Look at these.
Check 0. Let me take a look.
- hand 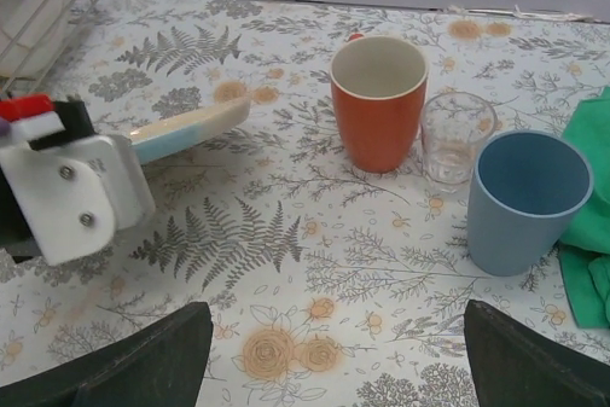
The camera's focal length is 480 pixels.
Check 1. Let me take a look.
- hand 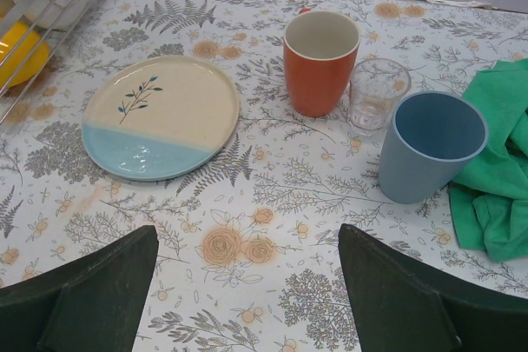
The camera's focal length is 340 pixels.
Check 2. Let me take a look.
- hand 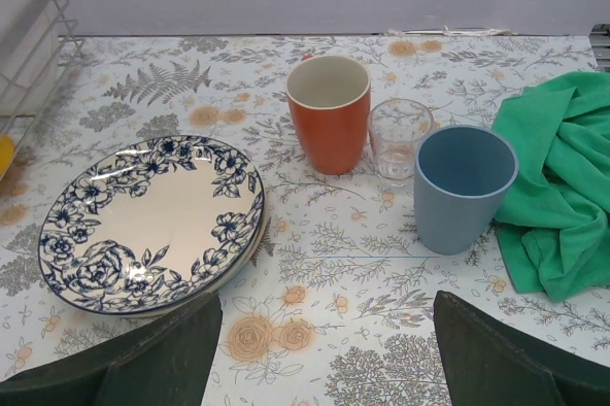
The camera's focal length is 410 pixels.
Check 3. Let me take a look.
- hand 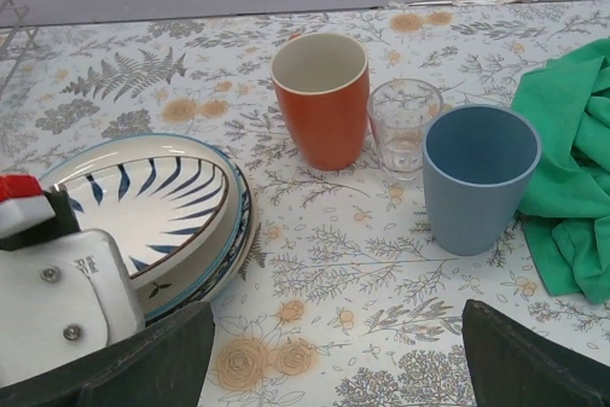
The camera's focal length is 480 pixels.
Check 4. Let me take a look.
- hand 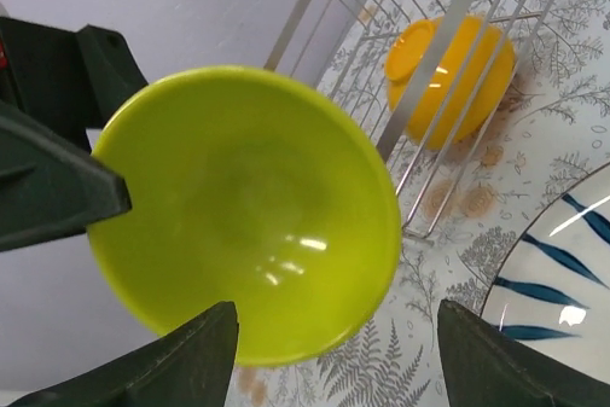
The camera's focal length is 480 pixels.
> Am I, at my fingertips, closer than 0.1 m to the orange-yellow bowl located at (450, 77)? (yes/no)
no
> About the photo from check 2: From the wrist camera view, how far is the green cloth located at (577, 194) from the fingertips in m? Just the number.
0.287
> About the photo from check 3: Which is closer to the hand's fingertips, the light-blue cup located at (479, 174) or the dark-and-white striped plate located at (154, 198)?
light-blue cup
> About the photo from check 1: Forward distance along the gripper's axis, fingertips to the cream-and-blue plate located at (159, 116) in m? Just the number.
0.284
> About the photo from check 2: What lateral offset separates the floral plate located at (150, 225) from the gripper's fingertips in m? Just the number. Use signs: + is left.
0.177
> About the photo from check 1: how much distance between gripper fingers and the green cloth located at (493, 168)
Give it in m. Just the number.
0.301
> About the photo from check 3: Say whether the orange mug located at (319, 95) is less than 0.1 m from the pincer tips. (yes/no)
no
